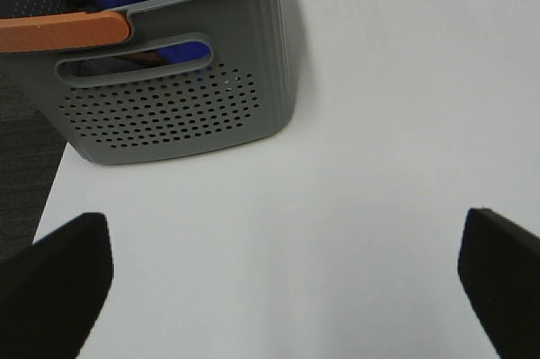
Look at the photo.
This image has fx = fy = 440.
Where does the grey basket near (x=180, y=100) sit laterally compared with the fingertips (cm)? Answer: My estimate is 8.9 centimeters to the left.
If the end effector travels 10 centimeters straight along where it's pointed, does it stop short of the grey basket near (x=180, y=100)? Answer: Yes
